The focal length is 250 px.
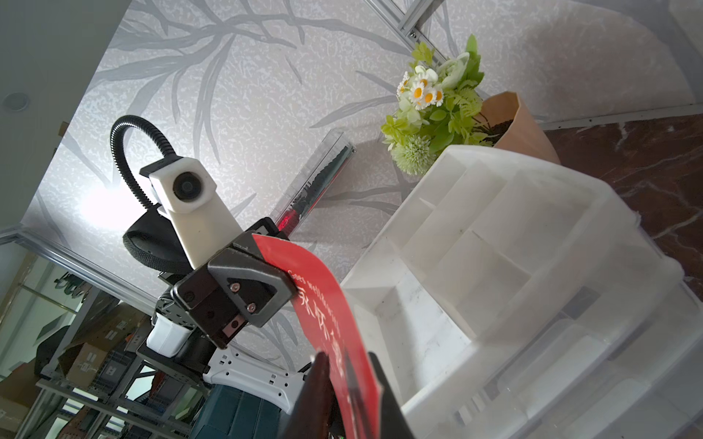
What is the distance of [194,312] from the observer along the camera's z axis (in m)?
0.195

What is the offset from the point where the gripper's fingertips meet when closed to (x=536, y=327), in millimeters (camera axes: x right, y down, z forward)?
(136, 20, 80)

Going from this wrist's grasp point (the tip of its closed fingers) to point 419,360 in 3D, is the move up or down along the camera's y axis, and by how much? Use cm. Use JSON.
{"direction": "down", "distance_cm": 7.6}

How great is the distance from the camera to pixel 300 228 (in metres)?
0.763

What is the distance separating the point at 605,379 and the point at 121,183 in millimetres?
988

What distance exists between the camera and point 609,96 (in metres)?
0.452

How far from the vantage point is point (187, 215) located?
19.3 centimetres

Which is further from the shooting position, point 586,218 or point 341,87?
point 341,87

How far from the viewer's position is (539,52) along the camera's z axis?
0.476 meters

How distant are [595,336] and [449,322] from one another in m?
0.104

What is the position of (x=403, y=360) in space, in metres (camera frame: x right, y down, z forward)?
(0.063, 0.136, 0.258)

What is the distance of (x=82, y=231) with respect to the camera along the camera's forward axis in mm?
703

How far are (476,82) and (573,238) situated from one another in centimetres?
26.2

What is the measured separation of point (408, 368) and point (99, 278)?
916 millimetres

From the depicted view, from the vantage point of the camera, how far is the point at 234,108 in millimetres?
668

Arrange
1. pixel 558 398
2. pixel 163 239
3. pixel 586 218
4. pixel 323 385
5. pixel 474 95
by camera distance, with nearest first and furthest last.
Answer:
pixel 323 385 < pixel 586 218 < pixel 558 398 < pixel 163 239 < pixel 474 95

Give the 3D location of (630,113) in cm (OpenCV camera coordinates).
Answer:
(49.9, -17.4, 42.9)

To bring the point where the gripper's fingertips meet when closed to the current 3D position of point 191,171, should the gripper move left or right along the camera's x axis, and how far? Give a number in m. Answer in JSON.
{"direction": "left", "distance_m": 0.113}

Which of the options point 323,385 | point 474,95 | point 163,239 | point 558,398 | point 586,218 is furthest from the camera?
point 474,95

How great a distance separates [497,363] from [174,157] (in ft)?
0.934

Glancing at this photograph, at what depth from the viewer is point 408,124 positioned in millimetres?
382

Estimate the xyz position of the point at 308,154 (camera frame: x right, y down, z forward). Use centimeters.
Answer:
(-10.2, -17.9, 71.5)

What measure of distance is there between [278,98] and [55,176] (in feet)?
2.056

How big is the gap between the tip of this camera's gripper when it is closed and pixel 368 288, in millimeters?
253

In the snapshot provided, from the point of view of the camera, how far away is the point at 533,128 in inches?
15.39

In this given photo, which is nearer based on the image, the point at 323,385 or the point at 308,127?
the point at 323,385

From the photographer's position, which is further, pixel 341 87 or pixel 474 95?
pixel 341 87
